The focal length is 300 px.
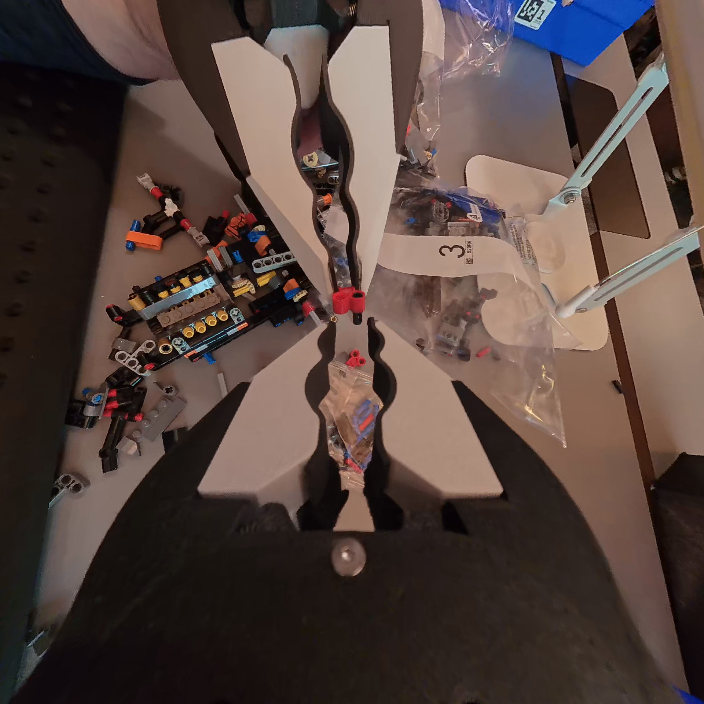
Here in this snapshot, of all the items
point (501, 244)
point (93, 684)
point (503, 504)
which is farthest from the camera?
point (501, 244)

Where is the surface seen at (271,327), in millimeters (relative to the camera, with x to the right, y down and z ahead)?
(-66, -20, 241)

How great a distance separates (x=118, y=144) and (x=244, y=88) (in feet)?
0.700

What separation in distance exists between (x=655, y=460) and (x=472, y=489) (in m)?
0.404

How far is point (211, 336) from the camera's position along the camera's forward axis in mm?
203

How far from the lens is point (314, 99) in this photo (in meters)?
0.137

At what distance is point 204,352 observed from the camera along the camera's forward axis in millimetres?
216

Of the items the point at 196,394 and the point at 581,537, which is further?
the point at 196,394

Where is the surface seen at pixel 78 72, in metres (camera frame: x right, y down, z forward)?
(-0.196, -0.200, 0.212)

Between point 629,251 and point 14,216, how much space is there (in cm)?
61.1

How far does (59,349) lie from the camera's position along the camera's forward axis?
18.7 cm

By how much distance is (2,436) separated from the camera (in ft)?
0.542

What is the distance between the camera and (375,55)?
11.2 centimetres

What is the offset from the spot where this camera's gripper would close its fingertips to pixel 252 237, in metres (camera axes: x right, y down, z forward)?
(-0.075, -0.070, 0.068)

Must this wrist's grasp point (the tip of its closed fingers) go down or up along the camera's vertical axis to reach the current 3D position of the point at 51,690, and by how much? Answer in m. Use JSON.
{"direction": "down", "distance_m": 0.060}

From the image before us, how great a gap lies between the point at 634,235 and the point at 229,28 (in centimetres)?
51.3

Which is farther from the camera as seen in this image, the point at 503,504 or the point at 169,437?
the point at 169,437

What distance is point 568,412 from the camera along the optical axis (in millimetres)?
302

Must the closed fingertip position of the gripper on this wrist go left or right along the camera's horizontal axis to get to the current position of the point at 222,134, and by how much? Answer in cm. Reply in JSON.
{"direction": "left", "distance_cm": 4.9}

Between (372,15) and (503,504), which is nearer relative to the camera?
(503,504)

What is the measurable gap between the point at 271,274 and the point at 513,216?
0.926 feet

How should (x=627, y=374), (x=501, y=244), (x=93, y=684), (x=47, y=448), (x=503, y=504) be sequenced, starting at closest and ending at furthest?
(x=93, y=684), (x=503, y=504), (x=47, y=448), (x=501, y=244), (x=627, y=374)

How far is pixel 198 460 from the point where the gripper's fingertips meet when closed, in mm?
100

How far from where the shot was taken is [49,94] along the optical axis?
0.696 feet

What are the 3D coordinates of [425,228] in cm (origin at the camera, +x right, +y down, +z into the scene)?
(7.0, -11.7, 27.9)

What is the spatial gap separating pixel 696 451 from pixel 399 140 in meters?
0.477

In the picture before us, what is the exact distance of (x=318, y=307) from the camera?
237 millimetres
